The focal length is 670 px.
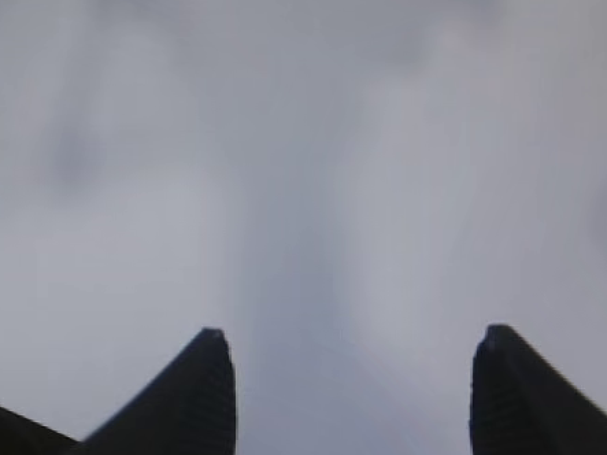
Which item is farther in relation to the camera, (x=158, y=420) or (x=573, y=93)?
(x=573, y=93)

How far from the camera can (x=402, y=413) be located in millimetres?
302

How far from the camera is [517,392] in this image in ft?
0.30

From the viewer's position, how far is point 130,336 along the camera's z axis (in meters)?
0.30

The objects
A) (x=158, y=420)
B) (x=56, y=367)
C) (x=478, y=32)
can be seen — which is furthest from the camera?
(x=56, y=367)

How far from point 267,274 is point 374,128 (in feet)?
0.26

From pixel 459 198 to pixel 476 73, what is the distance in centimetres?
5.3

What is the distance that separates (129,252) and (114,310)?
0.085ft

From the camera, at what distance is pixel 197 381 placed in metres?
0.10

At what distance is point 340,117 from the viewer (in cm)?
28.2

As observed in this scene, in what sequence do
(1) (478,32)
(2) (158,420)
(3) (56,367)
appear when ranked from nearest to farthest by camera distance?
(2) (158,420)
(1) (478,32)
(3) (56,367)

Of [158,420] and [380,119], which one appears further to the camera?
[380,119]

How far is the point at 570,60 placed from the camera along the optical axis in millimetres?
275

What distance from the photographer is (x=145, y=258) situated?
294 millimetres

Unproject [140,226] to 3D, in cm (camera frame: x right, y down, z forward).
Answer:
(-6.9, 0.0, 29.2)

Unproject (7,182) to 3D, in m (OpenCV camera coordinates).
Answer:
(-0.122, -0.019, 0.291)

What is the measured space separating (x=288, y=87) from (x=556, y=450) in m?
0.22

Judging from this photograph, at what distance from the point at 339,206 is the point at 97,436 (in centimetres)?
20.8

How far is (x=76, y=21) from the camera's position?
0.918 feet

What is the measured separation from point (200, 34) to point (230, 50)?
1.3 cm

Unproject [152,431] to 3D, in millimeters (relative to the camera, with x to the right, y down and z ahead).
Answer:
(-18, 25, 86)

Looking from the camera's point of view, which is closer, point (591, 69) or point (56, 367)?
point (591, 69)

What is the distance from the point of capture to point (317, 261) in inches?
11.50
